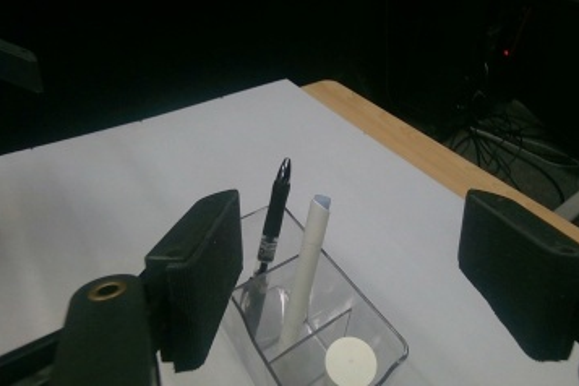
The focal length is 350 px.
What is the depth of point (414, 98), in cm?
161.9
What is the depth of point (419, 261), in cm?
34.2
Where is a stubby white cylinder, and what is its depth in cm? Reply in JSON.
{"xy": [351, 357], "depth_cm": 18.3}
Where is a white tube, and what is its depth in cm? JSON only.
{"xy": [318, 214], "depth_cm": 20.3}
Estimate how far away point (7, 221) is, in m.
0.345
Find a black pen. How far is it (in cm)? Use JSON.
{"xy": [283, 182], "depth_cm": 22.9}
